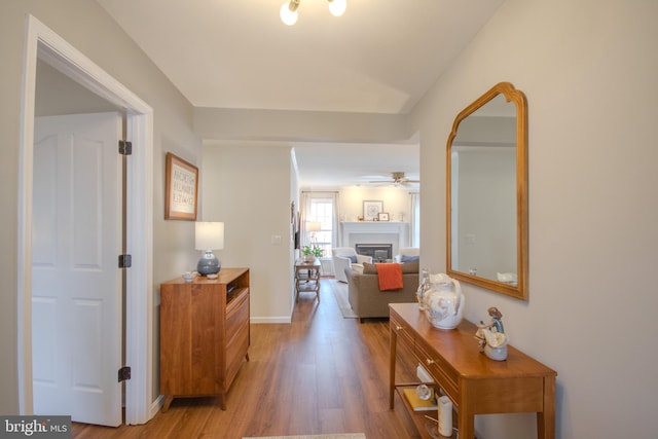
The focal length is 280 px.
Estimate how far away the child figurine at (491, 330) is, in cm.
126.1
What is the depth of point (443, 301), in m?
1.570
